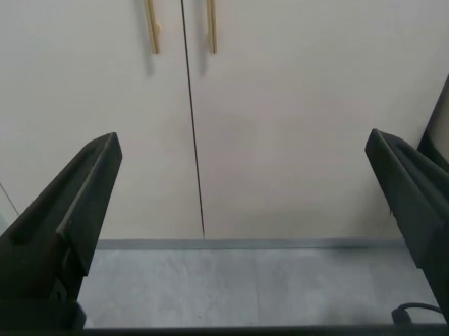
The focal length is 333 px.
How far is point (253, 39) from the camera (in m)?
0.48
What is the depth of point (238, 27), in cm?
46.7
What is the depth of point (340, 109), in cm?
55.4
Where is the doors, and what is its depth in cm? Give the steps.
Position in the image: (303, 121)
Edge pixels: (193, 103), (434, 103)
Size in pixels = 434 - 193 = 241 px
True size ≈ 40.0 cm
Depth = focal length · true size / size in pixels = 333 · 40.0 / 241 = 55.3 cm
